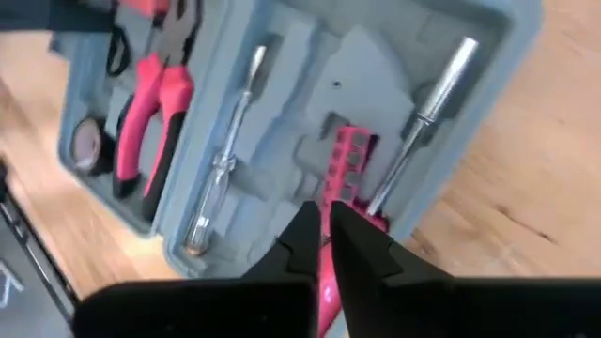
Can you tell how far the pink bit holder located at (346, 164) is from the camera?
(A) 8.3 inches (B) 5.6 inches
B
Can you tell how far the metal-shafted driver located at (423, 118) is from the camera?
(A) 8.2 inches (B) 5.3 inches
B
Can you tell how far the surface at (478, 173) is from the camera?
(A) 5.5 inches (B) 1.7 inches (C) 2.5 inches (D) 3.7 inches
A
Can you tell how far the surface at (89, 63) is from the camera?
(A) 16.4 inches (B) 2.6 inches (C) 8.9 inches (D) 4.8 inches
C
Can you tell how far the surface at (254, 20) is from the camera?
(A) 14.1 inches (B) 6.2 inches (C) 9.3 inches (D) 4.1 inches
B
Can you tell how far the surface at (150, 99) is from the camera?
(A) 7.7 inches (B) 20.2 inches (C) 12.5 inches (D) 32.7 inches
A
